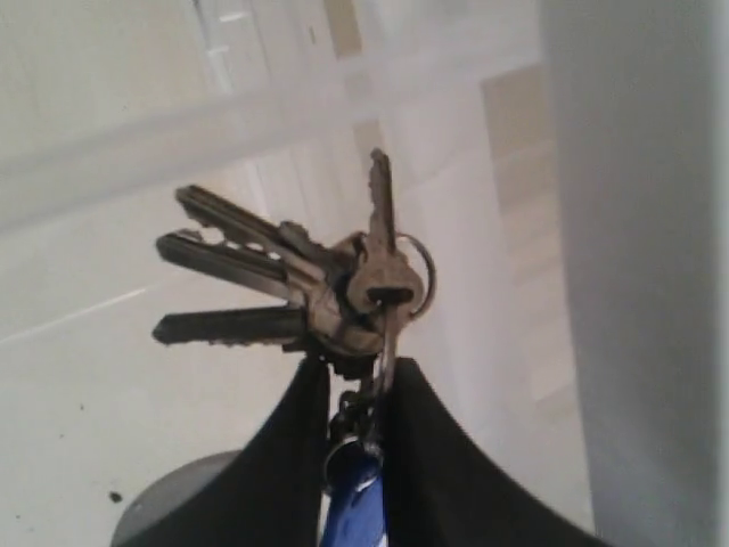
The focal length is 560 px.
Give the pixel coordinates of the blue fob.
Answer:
[355, 514]

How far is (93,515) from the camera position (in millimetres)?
255

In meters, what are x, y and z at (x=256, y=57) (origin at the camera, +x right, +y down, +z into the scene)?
(-0.047, -0.085, 0.250)

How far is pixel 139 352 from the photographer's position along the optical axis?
0.252 meters

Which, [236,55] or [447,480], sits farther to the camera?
[236,55]

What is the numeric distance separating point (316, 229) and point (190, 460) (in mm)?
127

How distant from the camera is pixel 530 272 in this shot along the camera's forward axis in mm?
353

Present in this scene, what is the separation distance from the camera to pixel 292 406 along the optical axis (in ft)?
0.309

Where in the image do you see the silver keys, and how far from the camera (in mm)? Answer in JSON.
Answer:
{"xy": [309, 286], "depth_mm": 114}

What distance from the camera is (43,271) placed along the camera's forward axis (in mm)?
230

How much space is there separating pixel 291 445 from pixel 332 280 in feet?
0.129

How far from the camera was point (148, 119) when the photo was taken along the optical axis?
23.7 centimetres

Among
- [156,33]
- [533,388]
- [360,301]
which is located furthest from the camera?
[533,388]

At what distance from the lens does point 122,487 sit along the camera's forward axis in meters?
0.259

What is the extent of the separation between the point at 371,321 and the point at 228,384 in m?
0.181

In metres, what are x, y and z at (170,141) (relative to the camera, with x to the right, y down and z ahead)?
(-0.082, -0.046, 0.242)

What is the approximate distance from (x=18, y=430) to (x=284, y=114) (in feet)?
0.576

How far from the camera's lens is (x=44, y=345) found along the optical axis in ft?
0.770

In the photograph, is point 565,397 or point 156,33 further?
point 565,397
